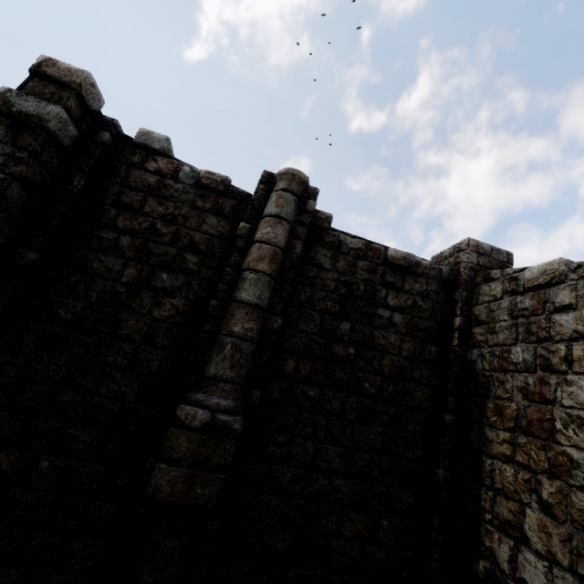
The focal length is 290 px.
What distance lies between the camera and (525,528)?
13.3 feet

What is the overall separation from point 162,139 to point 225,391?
5267 millimetres

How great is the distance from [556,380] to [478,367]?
4.73 feet

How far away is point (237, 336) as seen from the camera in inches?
192

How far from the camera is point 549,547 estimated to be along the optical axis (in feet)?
12.2

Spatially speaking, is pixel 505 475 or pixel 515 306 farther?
pixel 515 306

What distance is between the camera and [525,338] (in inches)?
195

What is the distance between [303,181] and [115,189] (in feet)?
12.2

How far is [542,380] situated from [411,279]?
2.92 meters

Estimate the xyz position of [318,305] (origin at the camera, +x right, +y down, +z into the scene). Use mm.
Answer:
(537, 273, 6027)

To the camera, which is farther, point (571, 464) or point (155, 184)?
point (155, 184)

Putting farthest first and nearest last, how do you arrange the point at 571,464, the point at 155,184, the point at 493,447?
the point at 155,184 → the point at 493,447 → the point at 571,464

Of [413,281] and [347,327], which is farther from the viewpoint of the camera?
[413,281]

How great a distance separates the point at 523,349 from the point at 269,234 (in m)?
4.83

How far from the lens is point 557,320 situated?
4.55 meters

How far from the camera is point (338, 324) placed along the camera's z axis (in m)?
6.02

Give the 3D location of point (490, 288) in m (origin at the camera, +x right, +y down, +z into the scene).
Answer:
(4.12, -0.07, 6.05)

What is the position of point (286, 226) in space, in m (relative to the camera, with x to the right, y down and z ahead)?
(-0.10, -1.29, 5.78)

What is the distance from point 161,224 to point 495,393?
6.95 meters

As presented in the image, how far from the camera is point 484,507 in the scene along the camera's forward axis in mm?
4691

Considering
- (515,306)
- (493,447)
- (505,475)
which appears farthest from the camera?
(515,306)

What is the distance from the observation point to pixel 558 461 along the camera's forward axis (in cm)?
393

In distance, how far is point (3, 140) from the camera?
442 centimetres
